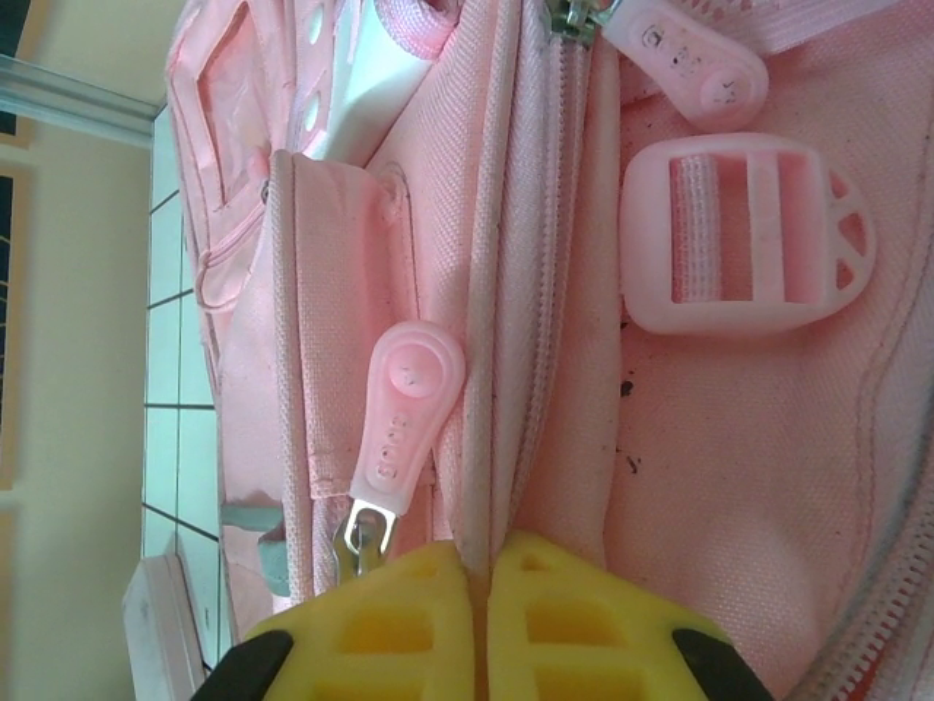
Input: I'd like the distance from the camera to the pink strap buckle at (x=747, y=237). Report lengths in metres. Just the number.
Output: 0.093
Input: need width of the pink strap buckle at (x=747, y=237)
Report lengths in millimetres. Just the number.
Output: 39
